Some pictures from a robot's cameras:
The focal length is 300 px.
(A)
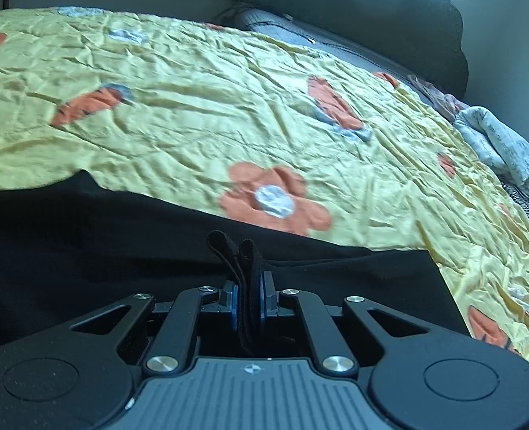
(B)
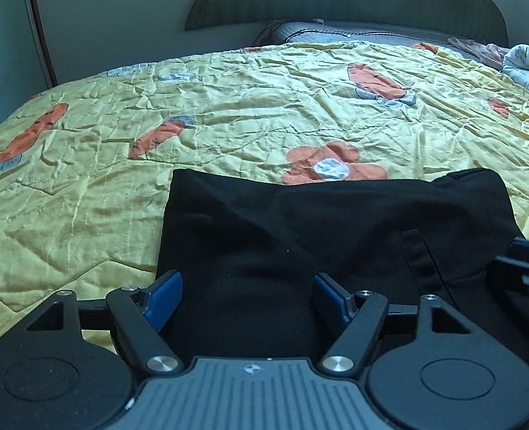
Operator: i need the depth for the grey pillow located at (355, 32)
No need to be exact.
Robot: About 99 cm
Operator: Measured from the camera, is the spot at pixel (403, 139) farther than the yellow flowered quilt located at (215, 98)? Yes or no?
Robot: No
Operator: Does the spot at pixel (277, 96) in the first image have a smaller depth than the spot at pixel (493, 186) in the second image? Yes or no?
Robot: No
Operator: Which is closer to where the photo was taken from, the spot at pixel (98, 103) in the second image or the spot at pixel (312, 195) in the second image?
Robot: The spot at pixel (312, 195) in the second image
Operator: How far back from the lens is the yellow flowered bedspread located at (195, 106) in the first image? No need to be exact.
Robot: About 30 cm
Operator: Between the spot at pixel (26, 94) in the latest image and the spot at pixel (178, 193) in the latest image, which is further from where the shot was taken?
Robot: The spot at pixel (26, 94) in the latest image
